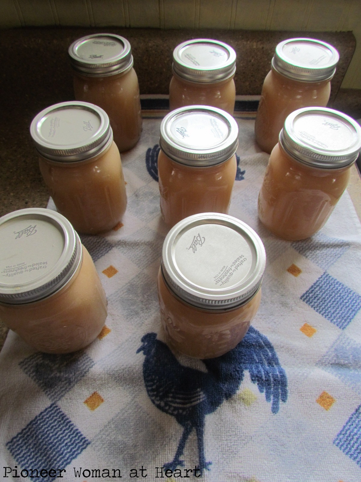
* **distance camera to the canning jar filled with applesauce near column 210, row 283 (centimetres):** 37.3
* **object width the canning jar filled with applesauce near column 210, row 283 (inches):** 3.2
